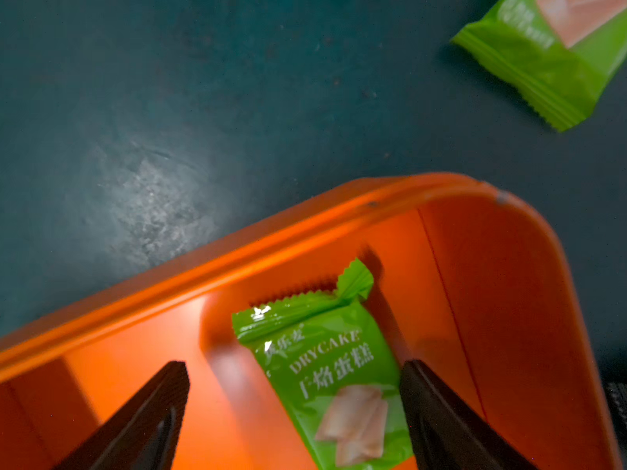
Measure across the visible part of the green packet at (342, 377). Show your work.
True span ≈ 4.4 cm
Endpoints: (282, 404), (392, 355)
Apparent span = sqrt((392 - 282)^2 + (404 - 355)^2) = 120 px
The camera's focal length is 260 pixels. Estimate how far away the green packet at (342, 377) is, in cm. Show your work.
Depth = focal length * true span / apparent span = 260 * 4.4 / 120 = 9.5 cm
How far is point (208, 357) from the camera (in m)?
0.115
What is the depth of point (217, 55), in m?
0.101
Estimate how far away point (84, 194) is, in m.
0.108
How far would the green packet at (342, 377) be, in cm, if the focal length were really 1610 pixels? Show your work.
Depth = focal length * true span / apparent span = 1610 * 4.4 / 120 = 59.0 cm
